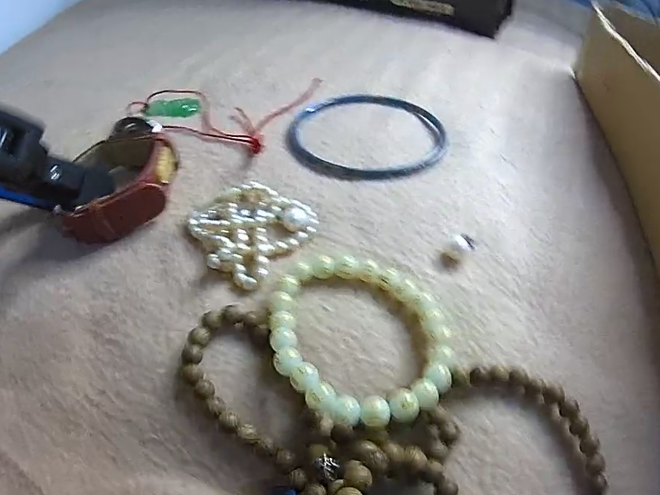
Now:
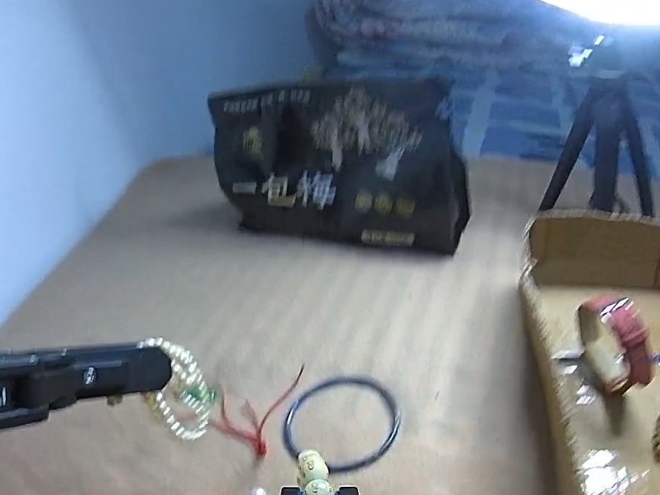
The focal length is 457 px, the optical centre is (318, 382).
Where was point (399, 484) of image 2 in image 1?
[452, 202]
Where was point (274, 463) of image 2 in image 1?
[272, 162]
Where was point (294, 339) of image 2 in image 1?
[306, 64]
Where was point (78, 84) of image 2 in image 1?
out of view
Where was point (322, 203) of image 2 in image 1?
out of view
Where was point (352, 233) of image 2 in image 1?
out of view
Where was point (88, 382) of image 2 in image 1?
moved
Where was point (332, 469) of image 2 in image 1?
[356, 175]
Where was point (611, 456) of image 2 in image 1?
out of view
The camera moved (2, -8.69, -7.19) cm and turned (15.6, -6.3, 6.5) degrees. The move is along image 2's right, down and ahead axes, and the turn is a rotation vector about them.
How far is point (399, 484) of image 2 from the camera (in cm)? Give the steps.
Same point in image 1: (452, 202)
Lens distortion: too large to triangulate
Depth by eye ≈ 24.2 cm
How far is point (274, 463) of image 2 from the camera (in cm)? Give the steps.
Same point in image 1: (272, 162)
Lens distortion: too large to triangulate
Depth by eye ≈ 26.7 cm
